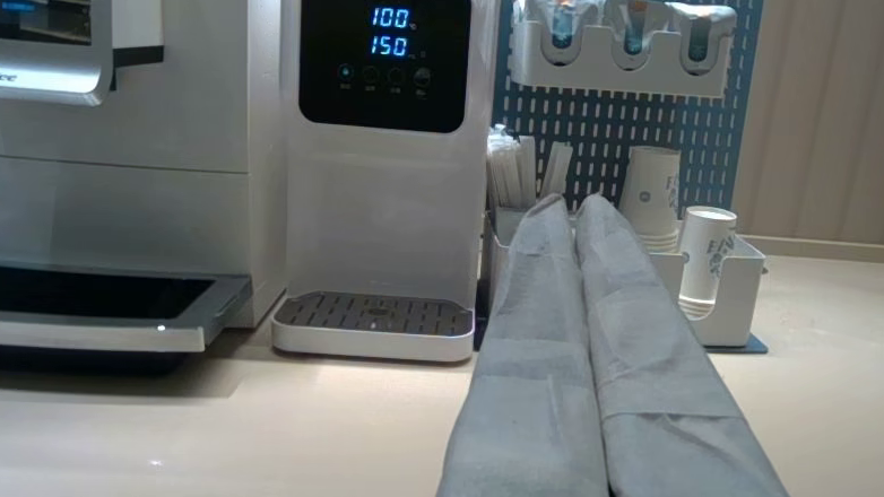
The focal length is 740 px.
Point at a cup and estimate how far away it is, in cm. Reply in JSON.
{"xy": [707, 237], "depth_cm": 75.4}
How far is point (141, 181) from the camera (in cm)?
65.5
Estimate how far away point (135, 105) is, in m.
0.634
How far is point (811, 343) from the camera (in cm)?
82.5
